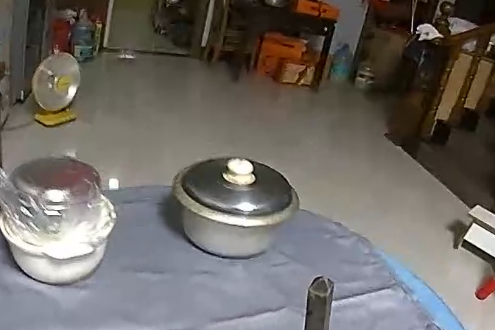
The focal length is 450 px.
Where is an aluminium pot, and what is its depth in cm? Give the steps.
Location: (233, 204)
Edge pixels: (180, 207), (297, 207)
Span in the image = 297 - 180 = 117 px
True span ~ 19.8 cm
Depth = focal length * true span / span in the image = 450 * 19.8 / 117 = 76.2 cm
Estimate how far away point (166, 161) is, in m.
2.346
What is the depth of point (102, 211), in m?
0.622
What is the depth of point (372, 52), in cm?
491.7
